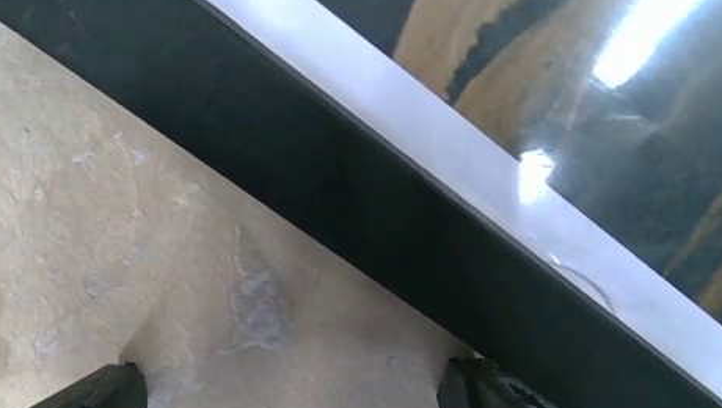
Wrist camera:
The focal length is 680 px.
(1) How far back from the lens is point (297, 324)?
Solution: around 0.141 m
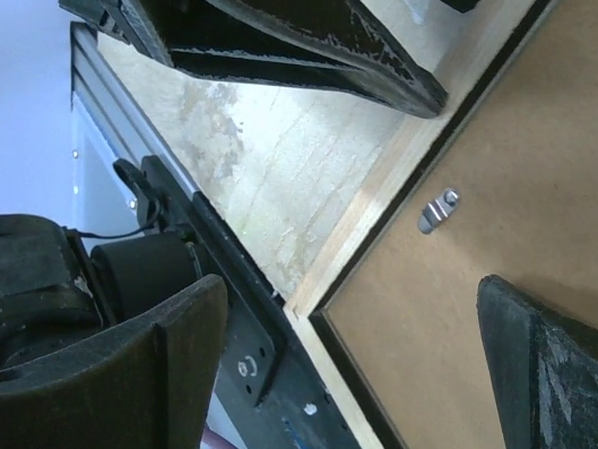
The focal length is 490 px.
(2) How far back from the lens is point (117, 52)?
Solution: around 0.432 m
